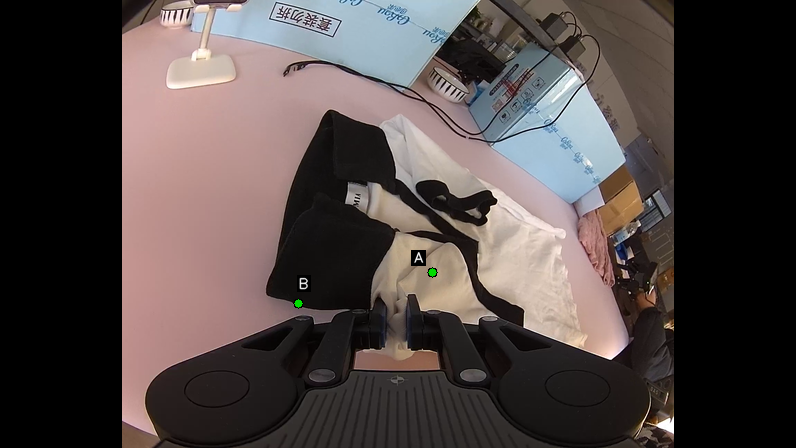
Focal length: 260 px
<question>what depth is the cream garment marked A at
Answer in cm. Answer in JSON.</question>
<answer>{"result_cm": 19.2}</answer>
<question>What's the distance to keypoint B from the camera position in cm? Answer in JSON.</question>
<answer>{"result_cm": 15.0}</answer>
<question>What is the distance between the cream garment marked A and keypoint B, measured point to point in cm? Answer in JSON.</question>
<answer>{"result_cm": 9.9}</answer>
